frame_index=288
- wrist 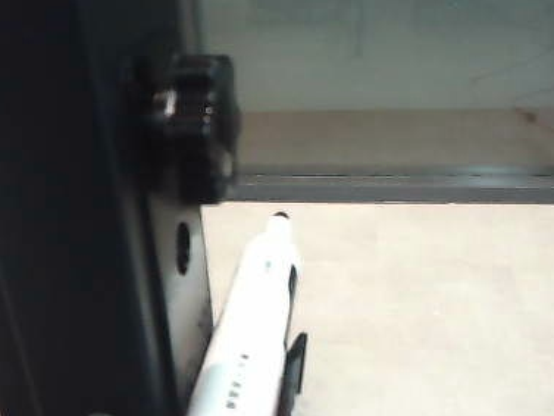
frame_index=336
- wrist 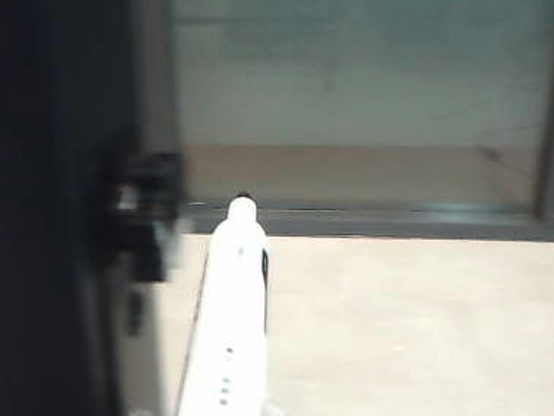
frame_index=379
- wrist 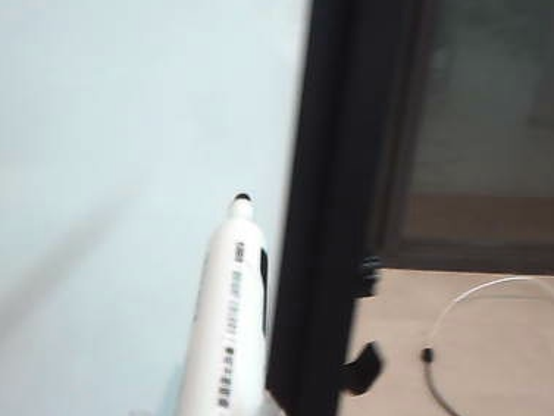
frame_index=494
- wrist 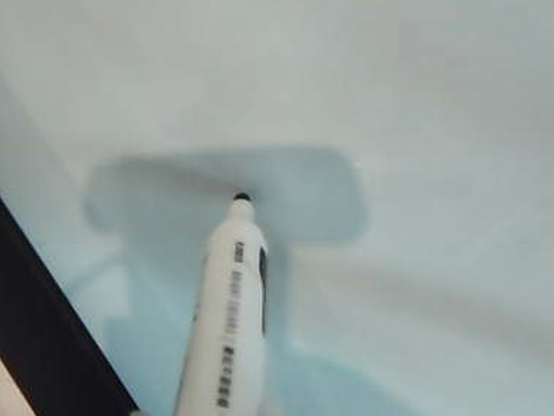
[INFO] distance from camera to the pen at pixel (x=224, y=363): 112 millimetres
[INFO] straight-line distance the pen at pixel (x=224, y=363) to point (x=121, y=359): 188 millimetres
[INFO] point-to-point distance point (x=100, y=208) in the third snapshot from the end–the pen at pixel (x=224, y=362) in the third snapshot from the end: 33 millimetres
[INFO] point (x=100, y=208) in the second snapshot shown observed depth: 106 millimetres
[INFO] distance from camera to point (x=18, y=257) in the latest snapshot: 307 millimetres
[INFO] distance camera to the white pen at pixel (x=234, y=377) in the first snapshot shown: 112 millimetres
